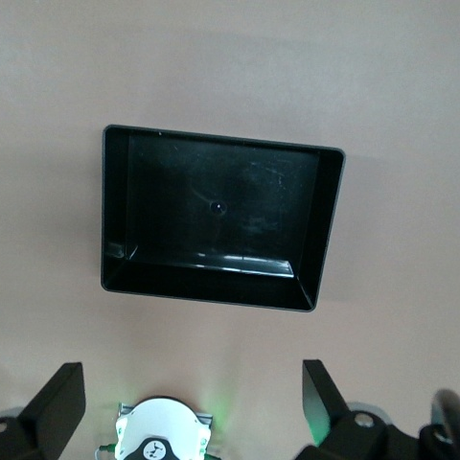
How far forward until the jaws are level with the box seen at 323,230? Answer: about 14.9 in
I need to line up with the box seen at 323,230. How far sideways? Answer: right 6.6 in
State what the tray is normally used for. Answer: It is normally used for holding or carrying items.
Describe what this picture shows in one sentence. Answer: An empty black rectangular tray sits on a plain pale surface, with dark gripper fingers and a white rounded device visible along the bottom edge.
